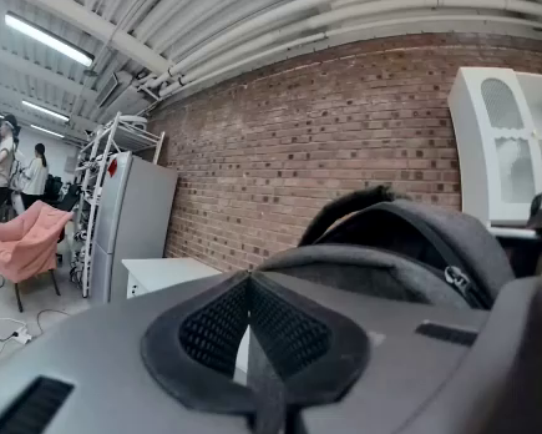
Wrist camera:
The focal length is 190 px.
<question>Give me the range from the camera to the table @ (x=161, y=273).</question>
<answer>About 1.091 m.</answer>
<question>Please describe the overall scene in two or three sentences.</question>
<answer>The view shows an indoor room with a brick wall, exposed white ceiling pipes and fluorescent lights. A dark grey bag with a zipper sits behind a grey object in the foreground, with a white cabinet to the right. On the left there are a pink chair, a tall grey refrigerator-like cabinet, a white metal rack and people in the background.</answer>
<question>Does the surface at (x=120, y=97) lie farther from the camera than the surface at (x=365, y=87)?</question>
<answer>yes</answer>
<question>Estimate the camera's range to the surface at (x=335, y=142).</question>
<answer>Depth: 1.073 m.</answer>
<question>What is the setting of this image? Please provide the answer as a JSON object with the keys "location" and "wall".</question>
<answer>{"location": "indoor room", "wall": "brick"}</answer>
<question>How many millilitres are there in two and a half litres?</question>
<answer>2500 millilitres</answer>
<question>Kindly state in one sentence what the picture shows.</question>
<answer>The picture shows a wide-angle view of a room with a brick wall, a grey bag, a pink chair and white furniture, seen past a grey object in the foreground.</answer>
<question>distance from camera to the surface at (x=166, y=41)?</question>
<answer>The camera is 1.306 m from the surface at (x=166, y=41).</answer>
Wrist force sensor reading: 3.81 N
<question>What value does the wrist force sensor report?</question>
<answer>3.81 N</answer>
